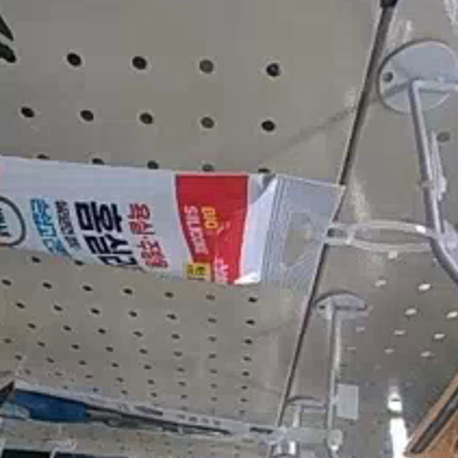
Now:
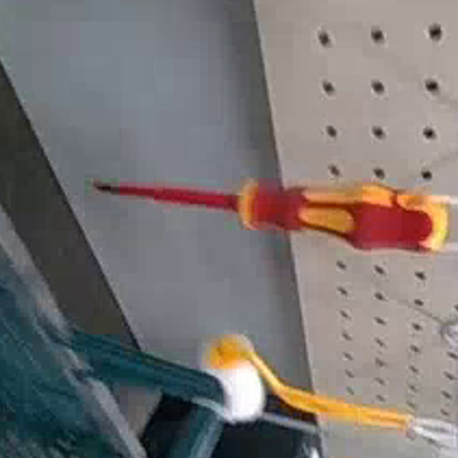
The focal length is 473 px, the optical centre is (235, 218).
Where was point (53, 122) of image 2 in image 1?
out of view
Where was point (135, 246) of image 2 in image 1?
out of view
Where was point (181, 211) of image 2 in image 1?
out of view
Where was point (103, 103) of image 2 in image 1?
out of view
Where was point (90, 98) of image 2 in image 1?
out of view
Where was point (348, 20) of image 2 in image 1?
out of view
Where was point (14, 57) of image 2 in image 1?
out of view
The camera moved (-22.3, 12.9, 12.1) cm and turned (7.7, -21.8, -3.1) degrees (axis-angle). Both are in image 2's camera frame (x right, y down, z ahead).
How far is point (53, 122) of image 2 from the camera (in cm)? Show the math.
Match in image 1: out of view, so can't triangulate
Depth ≈ 43.8 cm
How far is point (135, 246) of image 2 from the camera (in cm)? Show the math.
Match in image 1: out of view, so can't triangulate
Depth ≈ 50.6 cm
